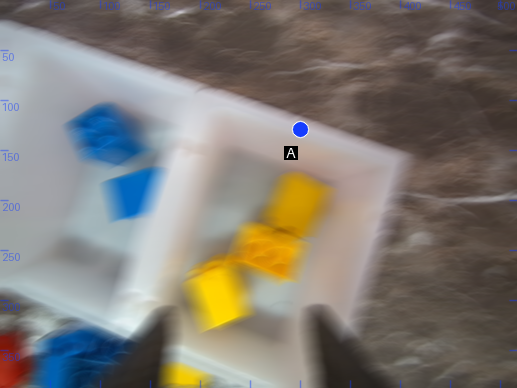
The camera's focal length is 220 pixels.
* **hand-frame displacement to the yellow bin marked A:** right by 1.4 inches; up by 2.4 inches; forward by 2.5 inches
